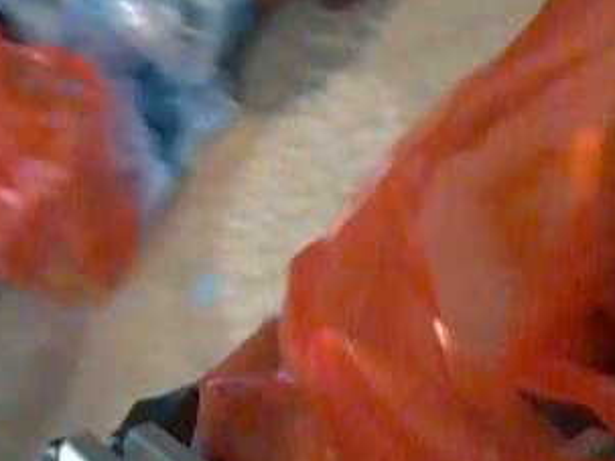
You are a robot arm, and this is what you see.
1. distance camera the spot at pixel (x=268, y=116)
It's roughly 106.4 cm from the lens.
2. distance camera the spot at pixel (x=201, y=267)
It's roughly 101.5 cm from the lens.
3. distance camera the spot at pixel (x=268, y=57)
It's roughly 112.9 cm from the lens.
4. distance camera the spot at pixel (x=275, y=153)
It's roughly 101.4 cm from the lens.
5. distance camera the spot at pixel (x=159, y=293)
It's roughly 105.5 cm from the lens.
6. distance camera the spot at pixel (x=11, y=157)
It's roughly 103.5 cm from the lens.
